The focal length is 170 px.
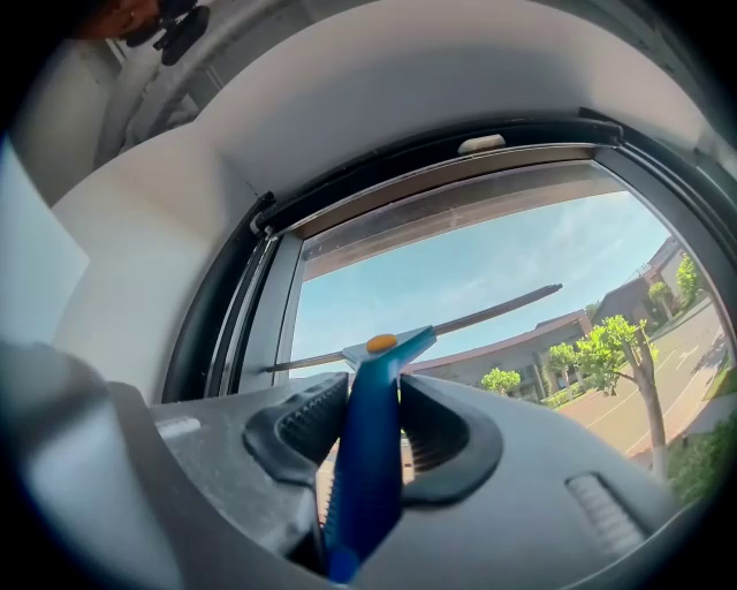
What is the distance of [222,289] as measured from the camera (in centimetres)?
22.4

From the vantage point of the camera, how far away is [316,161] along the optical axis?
1.010 ft

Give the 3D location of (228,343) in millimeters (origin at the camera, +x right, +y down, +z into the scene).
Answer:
(-216, 76, 210)

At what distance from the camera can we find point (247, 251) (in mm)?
272

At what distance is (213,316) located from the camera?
203 mm

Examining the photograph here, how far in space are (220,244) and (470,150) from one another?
453 mm

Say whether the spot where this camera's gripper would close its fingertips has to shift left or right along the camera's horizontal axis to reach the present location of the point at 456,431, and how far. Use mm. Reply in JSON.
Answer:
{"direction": "right", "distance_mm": 38}

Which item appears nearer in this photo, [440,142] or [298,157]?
[440,142]

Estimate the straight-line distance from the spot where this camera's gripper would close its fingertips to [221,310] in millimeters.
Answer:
251

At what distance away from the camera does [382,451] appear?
6.5 centimetres

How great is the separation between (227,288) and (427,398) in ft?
1.02

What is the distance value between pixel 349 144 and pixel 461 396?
41.8cm

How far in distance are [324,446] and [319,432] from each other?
12 millimetres

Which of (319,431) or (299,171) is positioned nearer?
(319,431)

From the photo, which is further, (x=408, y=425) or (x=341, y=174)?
(x=341, y=174)

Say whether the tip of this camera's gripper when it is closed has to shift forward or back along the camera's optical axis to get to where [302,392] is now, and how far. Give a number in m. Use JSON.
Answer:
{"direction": "back", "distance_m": 0.040}

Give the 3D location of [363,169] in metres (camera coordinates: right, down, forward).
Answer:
(-0.015, -0.174, 0.217)

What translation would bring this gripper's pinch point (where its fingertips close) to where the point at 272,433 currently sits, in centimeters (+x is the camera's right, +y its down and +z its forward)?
(-2.4, -1.0, -6.7)

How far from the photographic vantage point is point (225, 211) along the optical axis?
0.29 m

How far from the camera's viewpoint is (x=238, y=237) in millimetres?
260

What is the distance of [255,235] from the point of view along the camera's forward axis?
0.28 meters

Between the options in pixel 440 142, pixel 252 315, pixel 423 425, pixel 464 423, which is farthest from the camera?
pixel 252 315

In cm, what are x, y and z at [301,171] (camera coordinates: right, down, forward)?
(-15.9, -26.6, 32.0)

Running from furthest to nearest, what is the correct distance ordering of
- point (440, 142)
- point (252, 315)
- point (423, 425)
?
1. point (252, 315)
2. point (440, 142)
3. point (423, 425)

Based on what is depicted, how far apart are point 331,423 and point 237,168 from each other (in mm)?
494

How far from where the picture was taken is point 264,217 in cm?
26.2

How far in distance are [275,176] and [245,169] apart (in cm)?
7.4
